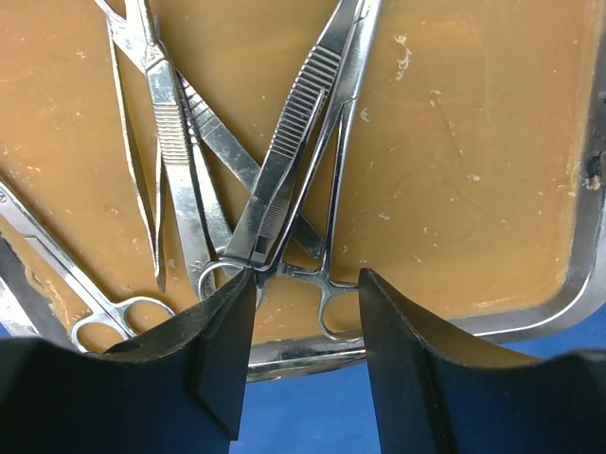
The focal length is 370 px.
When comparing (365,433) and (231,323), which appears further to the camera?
(365,433)

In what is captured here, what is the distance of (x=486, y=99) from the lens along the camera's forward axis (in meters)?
0.124

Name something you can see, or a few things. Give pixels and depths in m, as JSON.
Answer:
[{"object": "tray floor", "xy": [473, 170], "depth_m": 0.136}, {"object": "forceps", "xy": [327, 284], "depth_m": 0.160}]

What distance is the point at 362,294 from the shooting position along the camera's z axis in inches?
5.65

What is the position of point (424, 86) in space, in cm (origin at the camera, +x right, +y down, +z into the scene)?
(3.8, -4.9, 12.3)

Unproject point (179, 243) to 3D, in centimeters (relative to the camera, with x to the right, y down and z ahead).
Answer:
(-5.4, 0.4, 15.2)

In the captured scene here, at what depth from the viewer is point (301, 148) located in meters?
0.130

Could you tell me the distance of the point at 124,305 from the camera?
0.166m

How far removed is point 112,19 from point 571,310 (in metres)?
0.205

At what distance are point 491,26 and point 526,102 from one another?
28 millimetres

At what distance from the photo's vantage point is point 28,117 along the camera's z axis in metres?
0.129

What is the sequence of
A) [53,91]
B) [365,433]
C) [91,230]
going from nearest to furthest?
[53,91] → [91,230] → [365,433]

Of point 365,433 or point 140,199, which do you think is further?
point 365,433

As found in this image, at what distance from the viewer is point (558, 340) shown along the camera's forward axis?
0.171 metres

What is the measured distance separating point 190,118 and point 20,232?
0.087 m

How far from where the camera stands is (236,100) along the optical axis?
0.412 ft

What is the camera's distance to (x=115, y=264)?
0.516 ft
